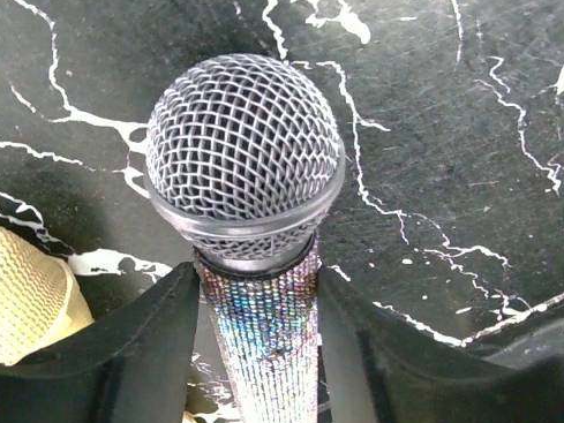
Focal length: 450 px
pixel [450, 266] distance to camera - 201 mm
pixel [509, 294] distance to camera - 221 mm
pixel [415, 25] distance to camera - 127 mm
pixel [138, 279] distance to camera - 184 mm
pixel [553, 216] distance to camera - 186 mm
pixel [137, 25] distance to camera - 118 mm
